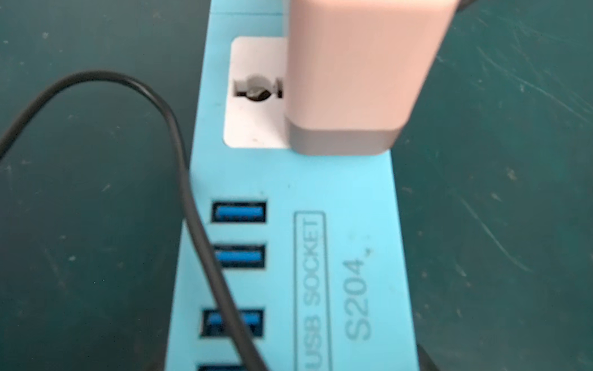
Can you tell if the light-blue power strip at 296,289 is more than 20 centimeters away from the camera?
no
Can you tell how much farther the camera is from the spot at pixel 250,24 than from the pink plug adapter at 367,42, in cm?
3.8 centimeters
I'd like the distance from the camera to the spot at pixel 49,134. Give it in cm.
11.5 centimeters
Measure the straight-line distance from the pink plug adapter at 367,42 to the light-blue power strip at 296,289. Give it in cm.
4.6 centimeters
